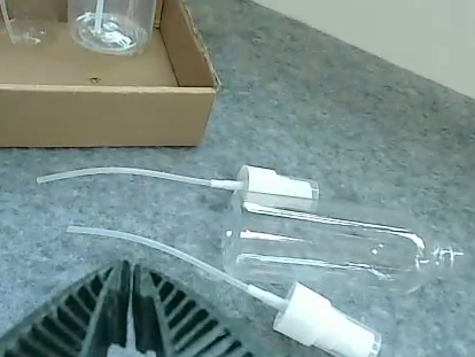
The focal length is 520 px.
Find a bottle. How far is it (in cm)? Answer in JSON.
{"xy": [328, 246], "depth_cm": 27.0}
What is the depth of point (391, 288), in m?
0.256
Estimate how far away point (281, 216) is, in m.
0.280
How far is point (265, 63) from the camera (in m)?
0.396
